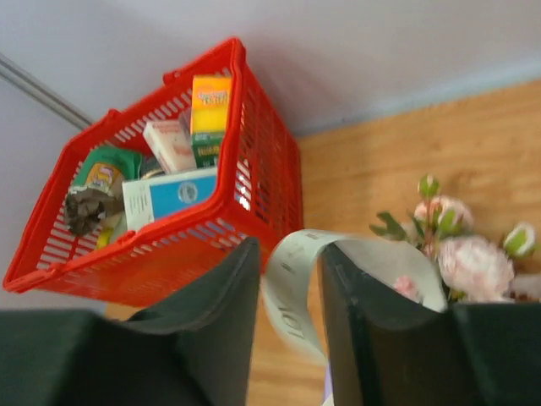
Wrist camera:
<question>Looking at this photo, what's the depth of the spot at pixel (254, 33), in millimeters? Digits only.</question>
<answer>574</answer>
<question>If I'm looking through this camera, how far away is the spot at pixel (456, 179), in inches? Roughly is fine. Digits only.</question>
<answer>19</answer>
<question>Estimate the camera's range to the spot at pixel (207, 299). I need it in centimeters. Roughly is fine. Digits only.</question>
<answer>8</answer>
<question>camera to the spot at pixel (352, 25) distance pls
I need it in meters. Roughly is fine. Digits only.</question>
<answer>0.52</answer>
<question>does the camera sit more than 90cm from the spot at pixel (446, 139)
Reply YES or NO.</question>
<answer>NO</answer>
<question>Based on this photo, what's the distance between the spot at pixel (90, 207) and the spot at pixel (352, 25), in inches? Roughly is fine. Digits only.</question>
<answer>21</answer>
